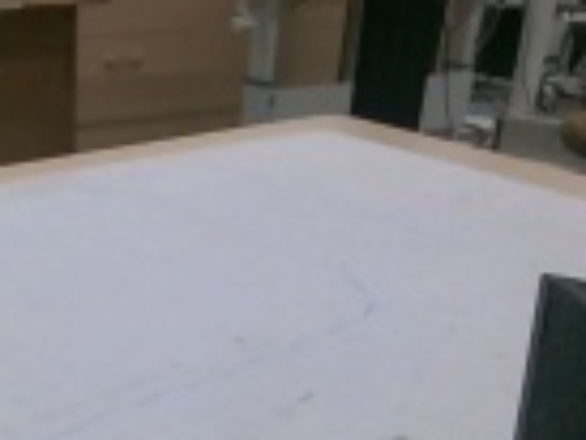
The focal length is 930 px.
The front-to-back separation from point (x=241, y=288) back to point (x=429, y=44) is 1.13 metres.
In this image, point (x=288, y=245) is behind point (x=156, y=437) by roughly 0.16 metres.
Checking point (x=545, y=2) against point (x=357, y=96), the farther from the camera turns out to be point (x=545, y=2).
